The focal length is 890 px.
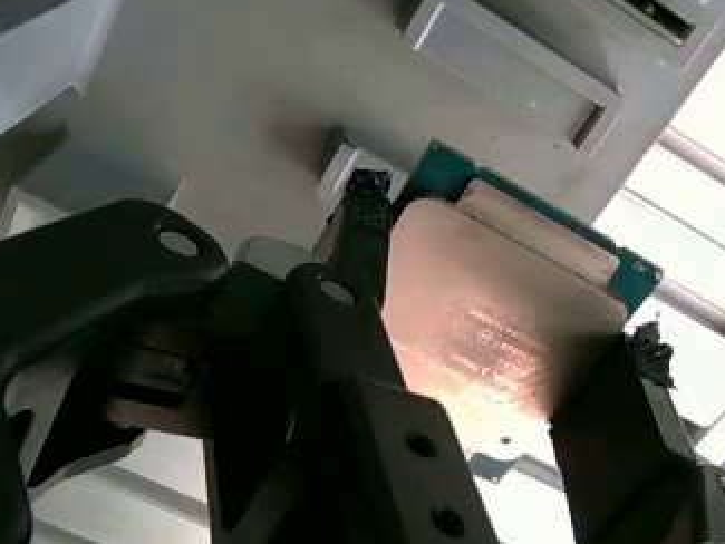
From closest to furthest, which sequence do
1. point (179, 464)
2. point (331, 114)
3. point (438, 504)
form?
point (438, 504)
point (331, 114)
point (179, 464)

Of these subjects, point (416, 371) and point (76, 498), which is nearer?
point (416, 371)

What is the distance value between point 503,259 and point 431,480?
65 mm

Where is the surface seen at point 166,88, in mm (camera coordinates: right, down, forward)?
(-52, -49, 249)

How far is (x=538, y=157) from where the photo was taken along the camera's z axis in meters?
0.247

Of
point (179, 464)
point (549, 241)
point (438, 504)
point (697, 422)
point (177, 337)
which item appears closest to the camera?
point (438, 504)

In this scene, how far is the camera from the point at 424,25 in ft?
0.738

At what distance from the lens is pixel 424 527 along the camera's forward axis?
7.4 centimetres

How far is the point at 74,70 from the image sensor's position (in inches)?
9.52

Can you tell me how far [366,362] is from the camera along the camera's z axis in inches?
3.85

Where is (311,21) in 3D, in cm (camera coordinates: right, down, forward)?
(-1.3, -6.4, 23.8)

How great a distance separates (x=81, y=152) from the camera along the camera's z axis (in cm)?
25.3

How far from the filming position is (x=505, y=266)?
141mm

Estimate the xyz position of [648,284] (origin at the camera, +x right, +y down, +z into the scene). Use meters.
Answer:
(0.046, 0.002, 0.141)

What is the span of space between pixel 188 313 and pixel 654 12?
0.153 meters

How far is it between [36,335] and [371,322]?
3.8cm

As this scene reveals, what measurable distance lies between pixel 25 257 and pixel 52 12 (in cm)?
12.4

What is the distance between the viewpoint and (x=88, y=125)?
256 mm

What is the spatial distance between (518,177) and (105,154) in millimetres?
116

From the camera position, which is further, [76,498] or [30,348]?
[76,498]

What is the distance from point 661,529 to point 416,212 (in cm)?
5.8

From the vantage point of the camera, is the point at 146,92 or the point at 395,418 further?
the point at 146,92

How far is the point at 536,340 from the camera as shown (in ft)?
0.490
